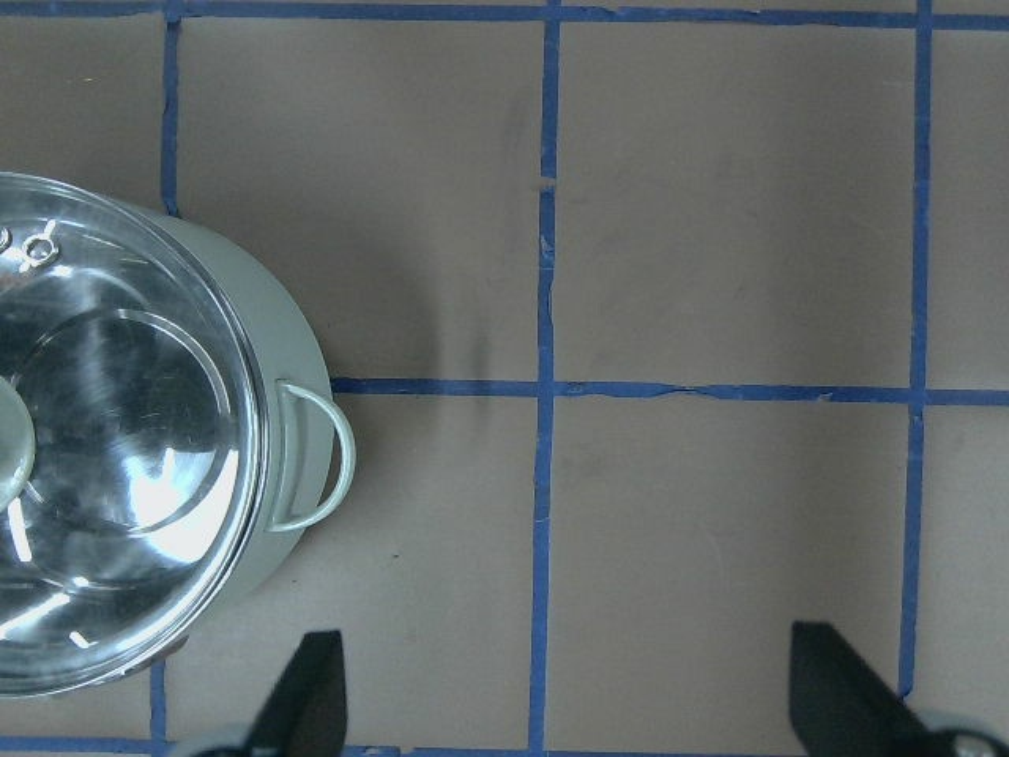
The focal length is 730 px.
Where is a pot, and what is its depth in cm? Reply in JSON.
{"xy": [169, 417], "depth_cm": 42.6}
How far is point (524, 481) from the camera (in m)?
0.47
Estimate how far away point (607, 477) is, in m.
0.47
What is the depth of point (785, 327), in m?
0.47
